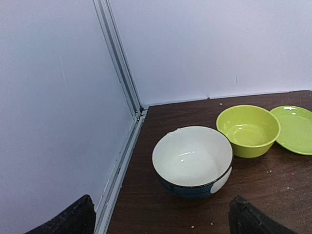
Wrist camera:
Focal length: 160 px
estimated width of the white-and-blue bowl at pixel (193,160):
11 cm
the green bowl at pixel (248,129) to the green plate at pixel (295,129) straight line:
12 cm
